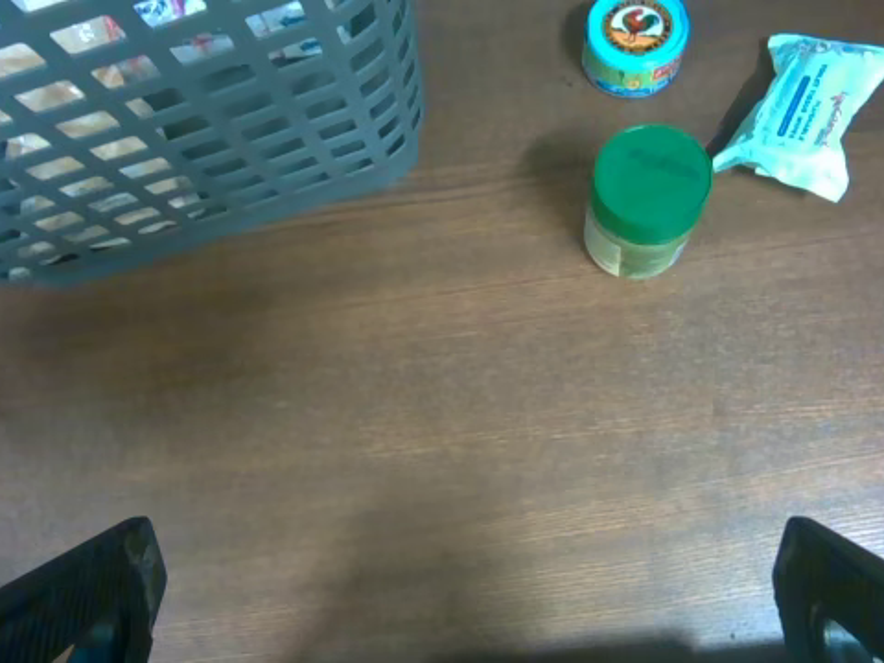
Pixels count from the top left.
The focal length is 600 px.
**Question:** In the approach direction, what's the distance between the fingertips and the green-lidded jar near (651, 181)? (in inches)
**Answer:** 10.6 in

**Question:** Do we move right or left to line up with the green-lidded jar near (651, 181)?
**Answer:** right

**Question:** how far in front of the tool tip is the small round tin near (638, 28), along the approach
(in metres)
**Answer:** 0.406 m

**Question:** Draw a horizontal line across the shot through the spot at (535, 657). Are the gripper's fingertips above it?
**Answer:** yes

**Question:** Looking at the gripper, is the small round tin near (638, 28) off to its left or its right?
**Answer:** right

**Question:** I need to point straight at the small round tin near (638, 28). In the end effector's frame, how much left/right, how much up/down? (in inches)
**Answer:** 4.6 in right / 3.6 in up

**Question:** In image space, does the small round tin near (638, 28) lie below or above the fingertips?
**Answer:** above

